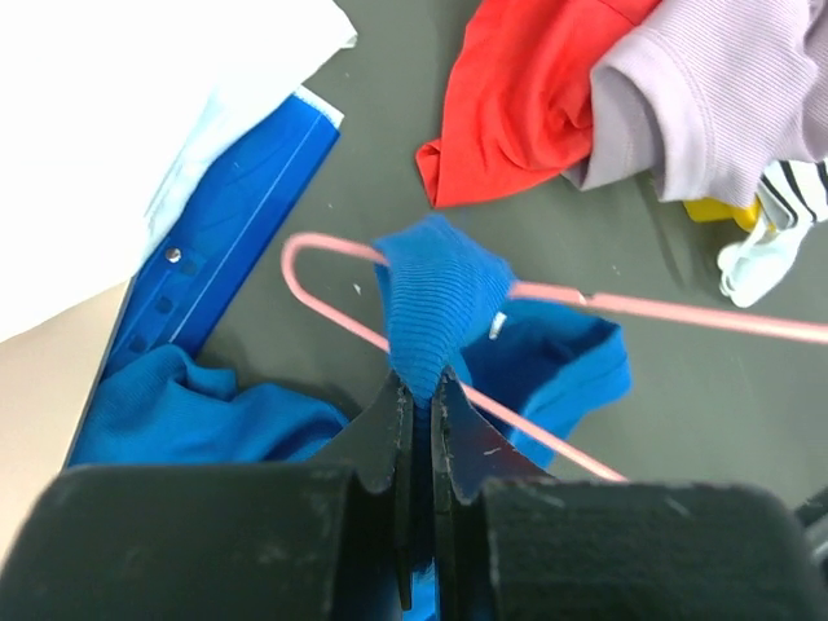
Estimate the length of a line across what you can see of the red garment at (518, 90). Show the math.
Real size ~ 9.0 cm
Edges: (456, 62), (591, 124)
Apparent size = sqrt((591 - 456)**2 + (124 - 62)**2) = 149 px
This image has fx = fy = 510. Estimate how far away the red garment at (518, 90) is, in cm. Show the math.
Distance from the camera = focal length * real size / apparent size = 510 * 9.0 / 149 = 30.8 cm
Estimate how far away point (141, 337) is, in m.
0.264
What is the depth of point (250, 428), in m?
0.273
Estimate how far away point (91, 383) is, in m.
0.235
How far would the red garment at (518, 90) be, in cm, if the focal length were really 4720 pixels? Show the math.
Distance from the camera = focal length * real size / apparent size = 4720 * 9.0 / 149 = 285.1 cm
